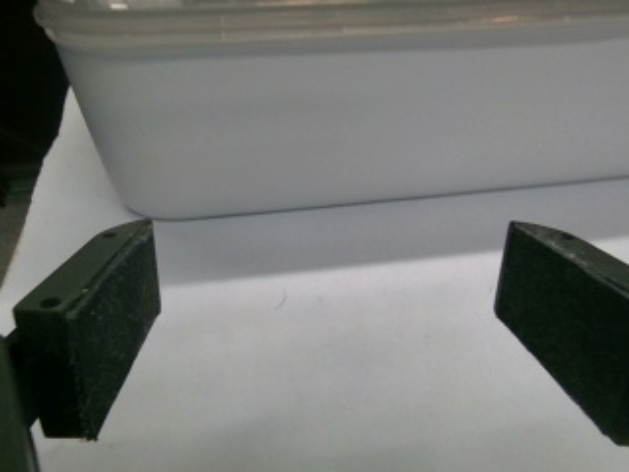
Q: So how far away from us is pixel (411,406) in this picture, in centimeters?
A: 13.1cm
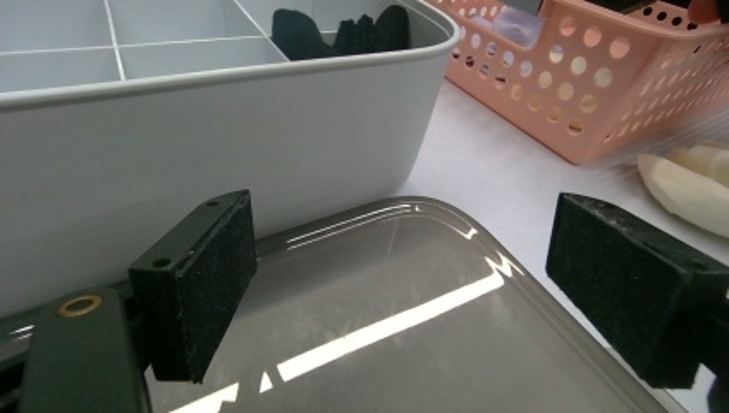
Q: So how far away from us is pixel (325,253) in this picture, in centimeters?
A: 15.4cm
